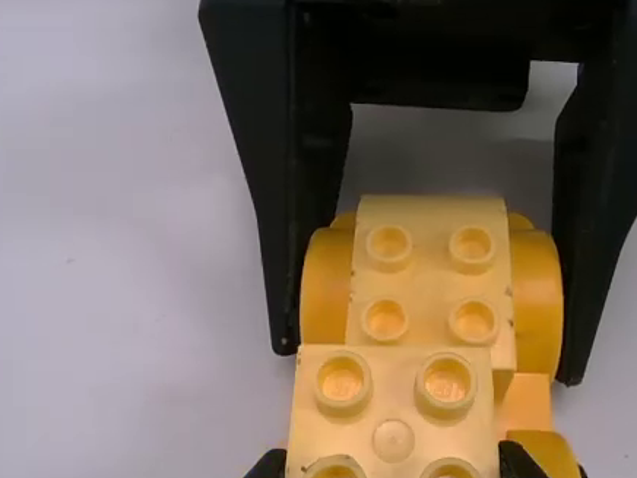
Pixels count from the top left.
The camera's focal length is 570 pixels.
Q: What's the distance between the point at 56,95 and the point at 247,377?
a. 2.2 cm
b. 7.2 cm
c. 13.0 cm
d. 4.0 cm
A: c
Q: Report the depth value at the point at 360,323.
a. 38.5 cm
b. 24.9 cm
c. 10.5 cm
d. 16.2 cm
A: c
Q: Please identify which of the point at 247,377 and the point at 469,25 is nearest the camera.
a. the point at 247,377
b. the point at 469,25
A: b
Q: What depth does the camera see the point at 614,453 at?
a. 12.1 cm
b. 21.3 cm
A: a
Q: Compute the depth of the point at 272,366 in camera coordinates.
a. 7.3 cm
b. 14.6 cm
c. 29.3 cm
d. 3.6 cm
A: b
